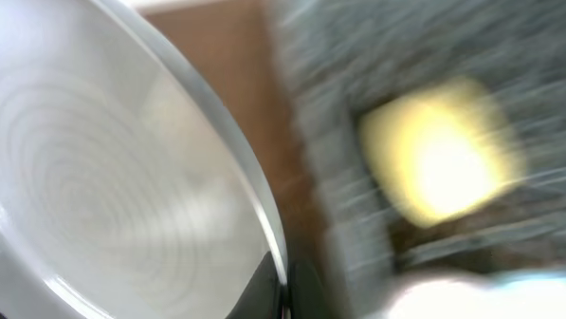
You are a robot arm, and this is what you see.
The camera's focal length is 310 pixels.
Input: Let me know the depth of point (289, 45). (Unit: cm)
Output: 43.6 cm
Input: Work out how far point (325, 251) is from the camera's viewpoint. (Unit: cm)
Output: 31.6 cm
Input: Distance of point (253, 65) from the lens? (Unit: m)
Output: 0.432 m
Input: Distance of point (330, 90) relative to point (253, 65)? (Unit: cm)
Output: 12.1 cm
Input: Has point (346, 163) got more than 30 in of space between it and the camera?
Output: no
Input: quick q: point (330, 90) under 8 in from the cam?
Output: no
